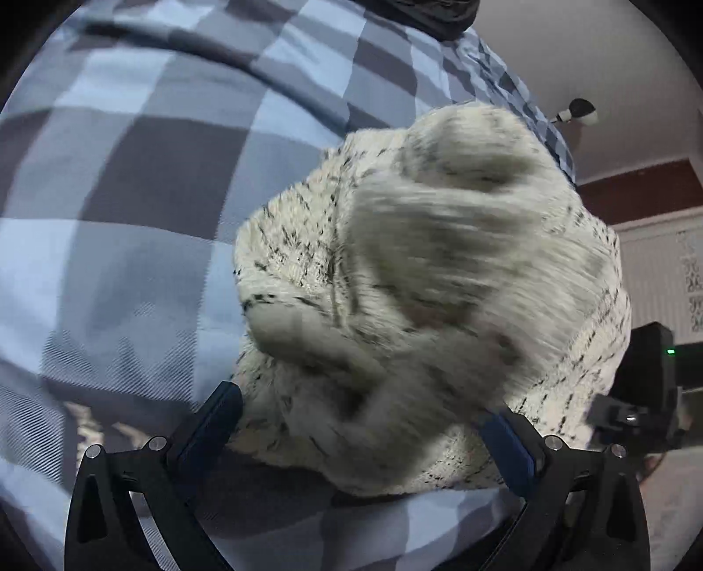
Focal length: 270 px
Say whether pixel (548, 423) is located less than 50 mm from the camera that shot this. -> no
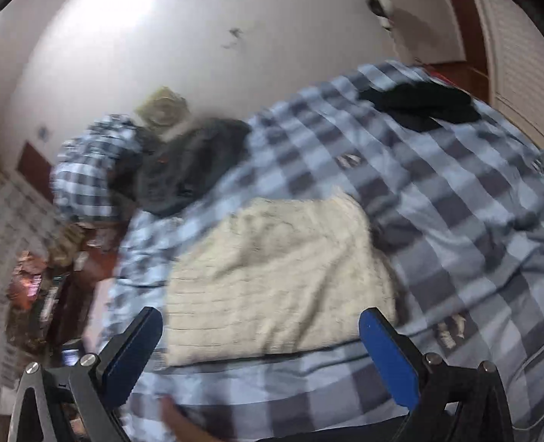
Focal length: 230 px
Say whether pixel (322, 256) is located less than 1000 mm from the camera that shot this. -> yes
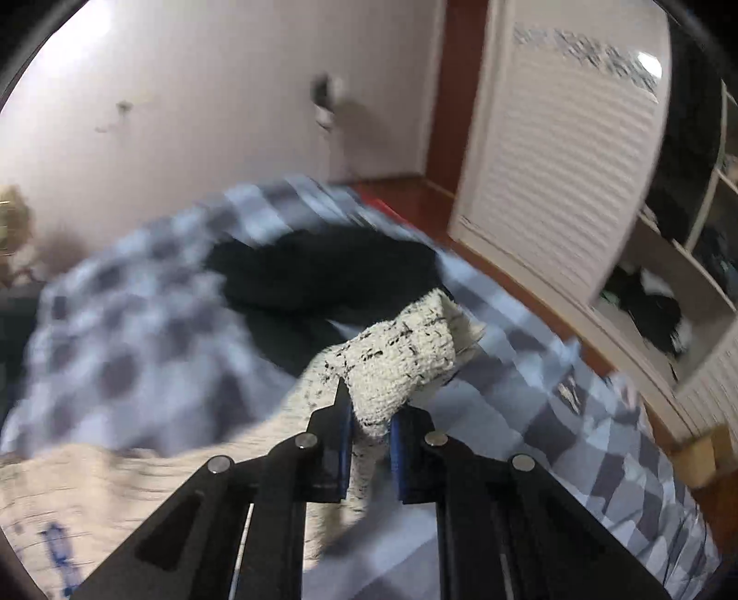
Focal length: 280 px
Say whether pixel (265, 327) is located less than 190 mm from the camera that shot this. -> no
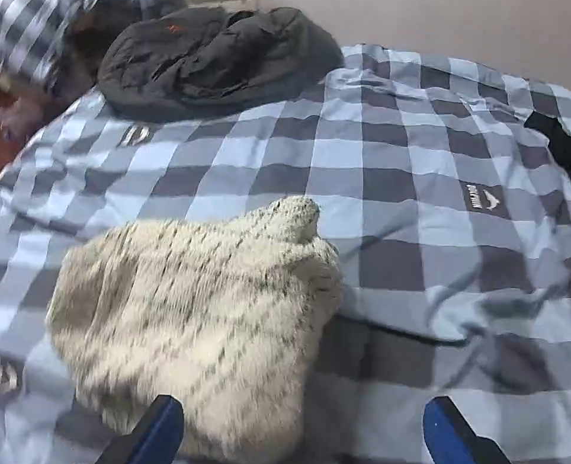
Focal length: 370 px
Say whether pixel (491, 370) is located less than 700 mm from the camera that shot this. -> yes
